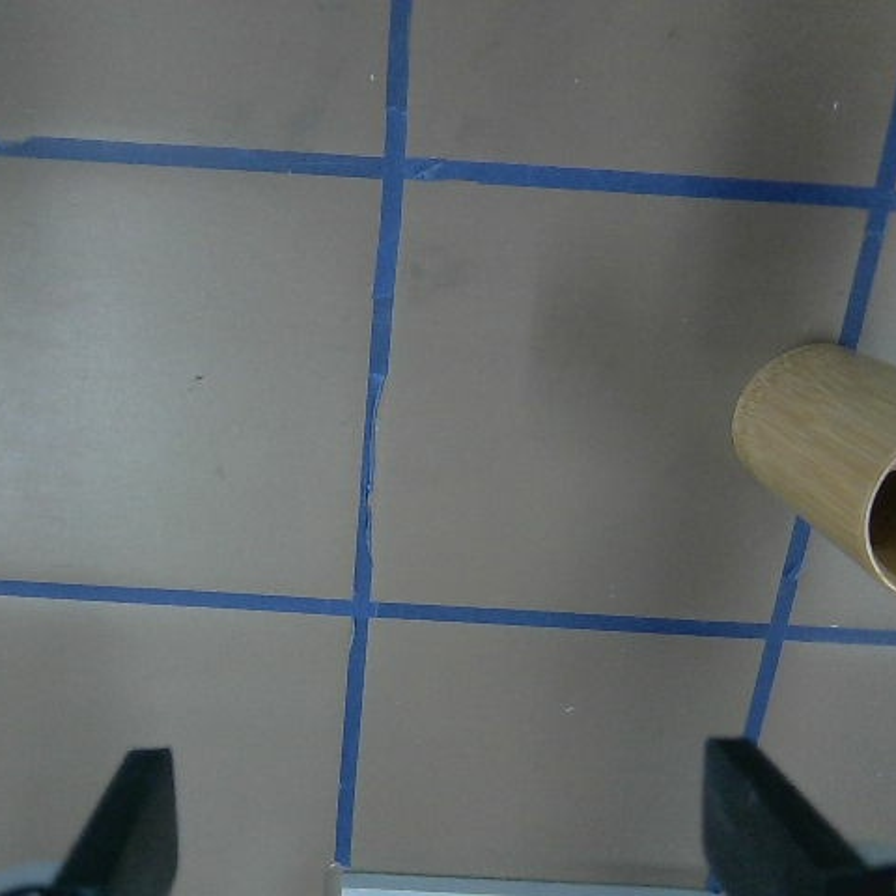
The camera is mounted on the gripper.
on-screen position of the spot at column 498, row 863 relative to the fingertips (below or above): below
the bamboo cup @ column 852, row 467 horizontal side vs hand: right
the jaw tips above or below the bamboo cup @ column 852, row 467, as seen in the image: below
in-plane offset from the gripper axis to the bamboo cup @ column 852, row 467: 18 centimeters right, 3 centimeters up
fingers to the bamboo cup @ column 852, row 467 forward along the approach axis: 19 centimeters
